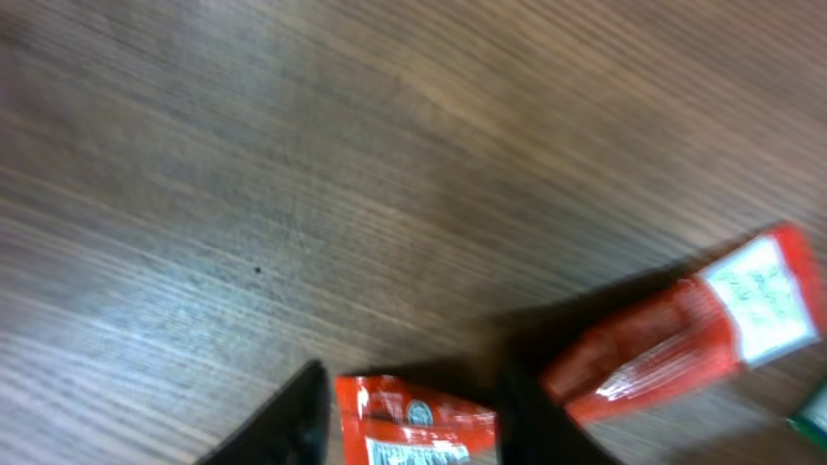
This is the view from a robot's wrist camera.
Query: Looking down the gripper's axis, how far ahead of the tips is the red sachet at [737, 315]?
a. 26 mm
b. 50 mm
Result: a.
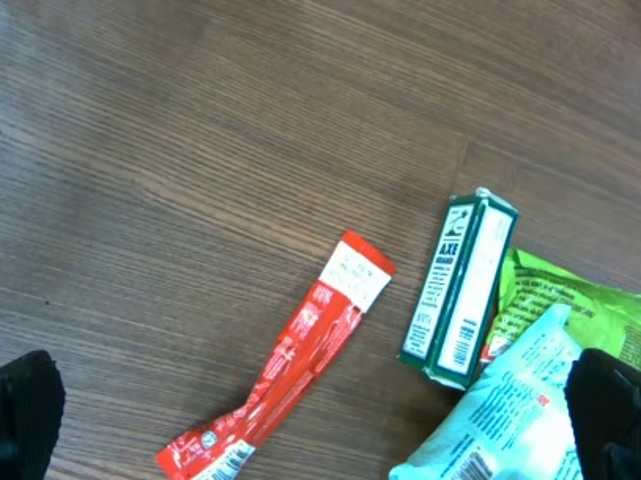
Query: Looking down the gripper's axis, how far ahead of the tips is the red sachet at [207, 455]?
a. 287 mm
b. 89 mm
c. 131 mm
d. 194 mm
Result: b.
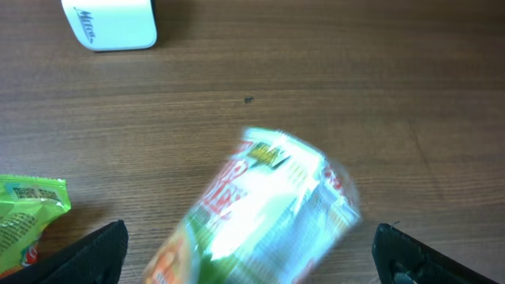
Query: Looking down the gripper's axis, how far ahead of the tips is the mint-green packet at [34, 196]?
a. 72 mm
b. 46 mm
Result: a.
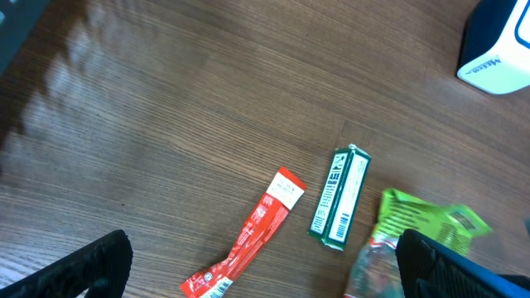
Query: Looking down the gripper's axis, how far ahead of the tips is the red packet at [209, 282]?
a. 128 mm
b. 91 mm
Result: b.
